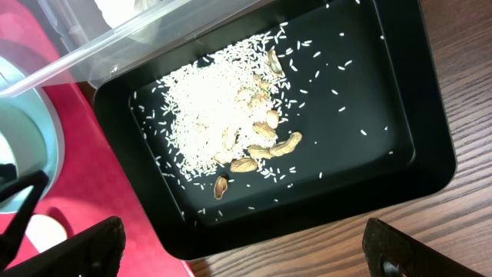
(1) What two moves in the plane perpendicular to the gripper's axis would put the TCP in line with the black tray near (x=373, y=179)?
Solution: 12.5 centimeters to the right and 6.6 centimeters down
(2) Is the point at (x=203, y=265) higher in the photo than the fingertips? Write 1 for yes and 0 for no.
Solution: 0
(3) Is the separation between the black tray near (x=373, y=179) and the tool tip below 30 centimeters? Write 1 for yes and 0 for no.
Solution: 1
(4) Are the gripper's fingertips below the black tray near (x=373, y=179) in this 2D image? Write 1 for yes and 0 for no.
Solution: 1
